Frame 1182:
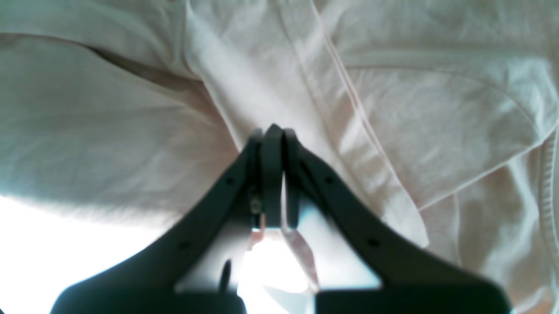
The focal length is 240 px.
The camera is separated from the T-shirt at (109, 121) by 17.0 centimetres.
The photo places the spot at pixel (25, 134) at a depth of 17.1 centimetres.
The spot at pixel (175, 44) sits 15.8 centimetres from the camera.
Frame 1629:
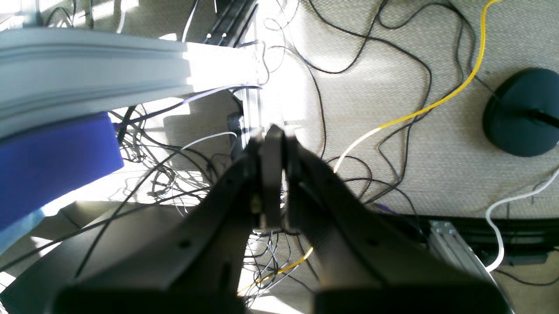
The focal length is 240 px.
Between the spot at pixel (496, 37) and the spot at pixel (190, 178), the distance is 91.2 centimetres.
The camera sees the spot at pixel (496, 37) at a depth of 52.8 centimetres.
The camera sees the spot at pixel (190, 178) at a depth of 82.2 centimetres.
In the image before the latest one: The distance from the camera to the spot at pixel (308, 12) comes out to 14.9 centimetres.
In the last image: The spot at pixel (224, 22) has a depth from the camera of 53.7 centimetres.
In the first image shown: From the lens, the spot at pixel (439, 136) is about 14.2 centimetres away.
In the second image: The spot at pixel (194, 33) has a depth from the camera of 63.3 centimetres.
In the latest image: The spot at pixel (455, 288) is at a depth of 4.0 centimetres.
